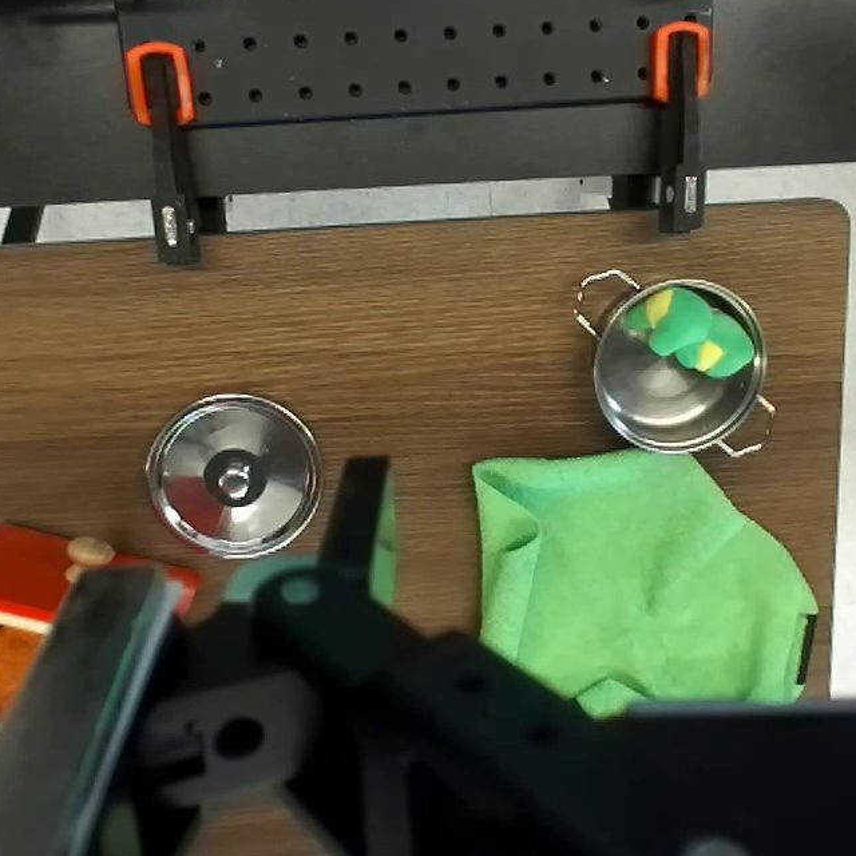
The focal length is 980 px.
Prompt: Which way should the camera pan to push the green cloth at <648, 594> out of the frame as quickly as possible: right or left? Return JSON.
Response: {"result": "left"}

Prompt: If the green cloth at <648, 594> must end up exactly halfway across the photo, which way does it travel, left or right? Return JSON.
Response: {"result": "left"}

